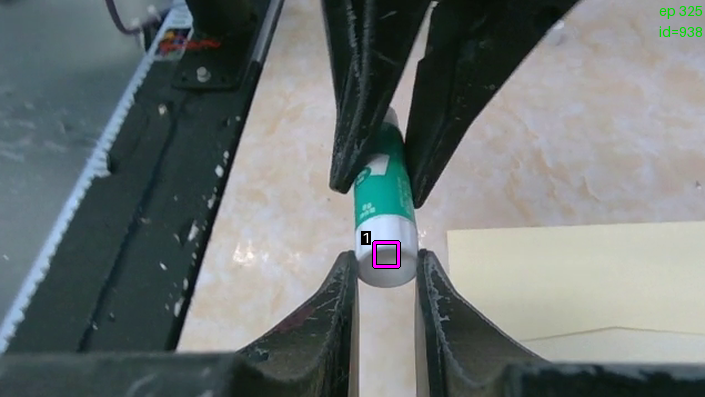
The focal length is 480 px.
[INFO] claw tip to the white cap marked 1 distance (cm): 1.5
